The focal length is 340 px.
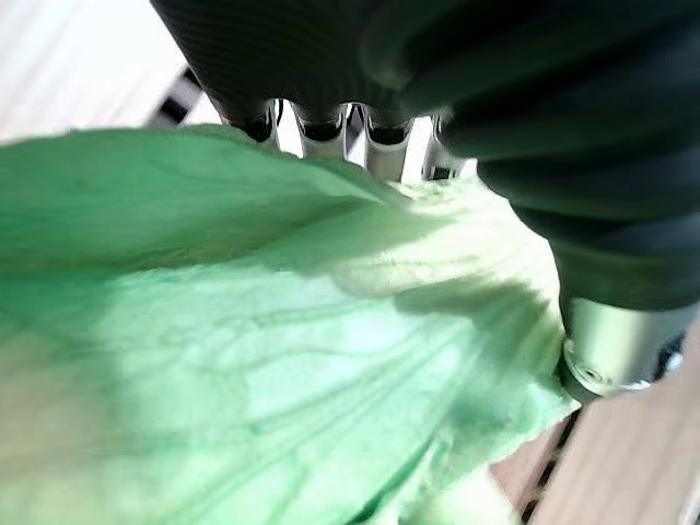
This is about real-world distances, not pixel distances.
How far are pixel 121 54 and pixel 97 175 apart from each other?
0.112 m

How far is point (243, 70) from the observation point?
7.3 cm

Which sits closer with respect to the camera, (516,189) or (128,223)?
(516,189)

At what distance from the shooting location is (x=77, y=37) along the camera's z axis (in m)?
0.159

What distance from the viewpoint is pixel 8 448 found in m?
0.090

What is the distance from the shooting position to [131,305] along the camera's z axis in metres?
0.111

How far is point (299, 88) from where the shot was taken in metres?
0.078

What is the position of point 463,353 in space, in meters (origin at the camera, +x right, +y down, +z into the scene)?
(0.035, 0.024, 0.114)

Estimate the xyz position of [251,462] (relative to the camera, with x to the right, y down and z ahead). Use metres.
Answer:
(-0.030, 0.050, 0.096)

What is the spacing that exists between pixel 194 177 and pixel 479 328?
0.351 feet

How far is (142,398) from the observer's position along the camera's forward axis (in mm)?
99

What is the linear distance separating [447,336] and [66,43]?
21.5 cm

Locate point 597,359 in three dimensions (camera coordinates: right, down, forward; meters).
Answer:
(0.066, 0.021, 0.094)

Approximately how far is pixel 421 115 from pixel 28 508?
13.4cm

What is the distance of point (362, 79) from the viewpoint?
73 millimetres

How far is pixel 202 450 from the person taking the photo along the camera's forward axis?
9.4 cm

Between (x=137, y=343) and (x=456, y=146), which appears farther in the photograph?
(x=137, y=343)

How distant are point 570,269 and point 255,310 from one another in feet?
0.296

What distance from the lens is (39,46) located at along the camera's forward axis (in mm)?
154

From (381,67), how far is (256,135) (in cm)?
5.9
